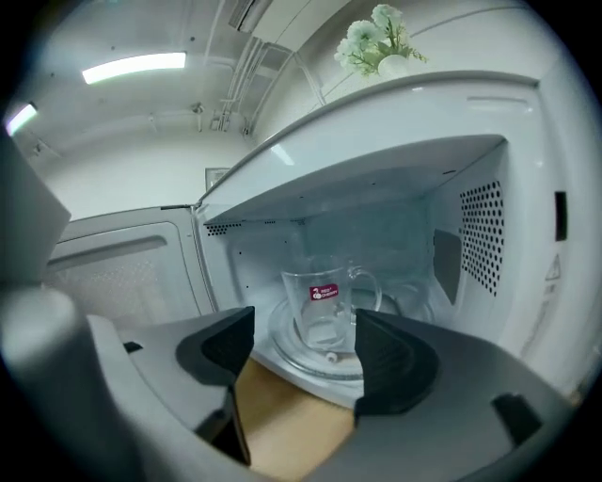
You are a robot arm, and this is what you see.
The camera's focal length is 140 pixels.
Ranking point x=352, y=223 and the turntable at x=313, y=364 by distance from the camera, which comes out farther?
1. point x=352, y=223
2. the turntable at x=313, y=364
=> 1. point x=352, y=223
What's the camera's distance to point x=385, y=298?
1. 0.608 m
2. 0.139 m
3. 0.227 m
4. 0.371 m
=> 3. 0.227 m
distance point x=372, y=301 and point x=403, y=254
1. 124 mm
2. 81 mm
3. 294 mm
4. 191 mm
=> 1. 124 mm
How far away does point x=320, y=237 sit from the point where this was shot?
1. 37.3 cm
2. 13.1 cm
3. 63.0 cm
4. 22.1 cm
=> 1. 37.3 cm
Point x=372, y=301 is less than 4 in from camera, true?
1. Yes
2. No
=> 2. No
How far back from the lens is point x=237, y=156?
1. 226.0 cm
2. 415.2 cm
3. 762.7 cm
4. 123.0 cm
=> 1. 226.0 cm
